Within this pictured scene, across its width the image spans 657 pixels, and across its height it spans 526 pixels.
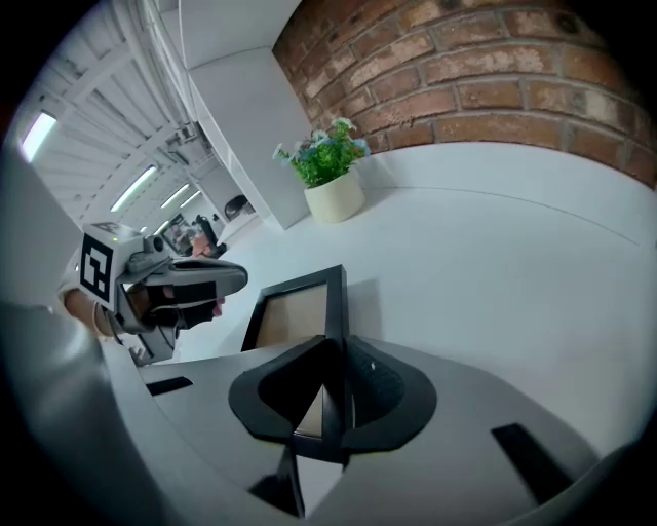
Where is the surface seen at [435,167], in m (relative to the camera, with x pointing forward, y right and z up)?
(0.225, 0.180, 0.173)

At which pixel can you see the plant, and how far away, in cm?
(331, 170), 26.7 cm

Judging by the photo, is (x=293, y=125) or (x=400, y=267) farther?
(x=293, y=125)

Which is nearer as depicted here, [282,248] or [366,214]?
[366,214]

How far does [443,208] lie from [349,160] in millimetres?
180

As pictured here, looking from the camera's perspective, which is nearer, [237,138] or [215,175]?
[237,138]

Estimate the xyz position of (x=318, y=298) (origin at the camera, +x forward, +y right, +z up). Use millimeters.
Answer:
(139, -16, -32)

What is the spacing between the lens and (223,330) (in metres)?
0.211

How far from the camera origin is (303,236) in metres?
0.324

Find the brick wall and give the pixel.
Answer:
[482, 83]

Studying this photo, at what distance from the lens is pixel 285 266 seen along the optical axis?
265 millimetres

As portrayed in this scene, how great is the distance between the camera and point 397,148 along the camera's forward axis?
0.317 meters

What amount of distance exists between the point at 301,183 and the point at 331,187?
0.173 m

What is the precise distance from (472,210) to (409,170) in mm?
161

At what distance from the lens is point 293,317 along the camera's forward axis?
13.7 cm

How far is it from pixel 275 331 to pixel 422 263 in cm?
16.0

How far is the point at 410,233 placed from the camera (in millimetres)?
187

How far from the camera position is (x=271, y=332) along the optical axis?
5.34 inches

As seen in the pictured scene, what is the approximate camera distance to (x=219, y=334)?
208 millimetres
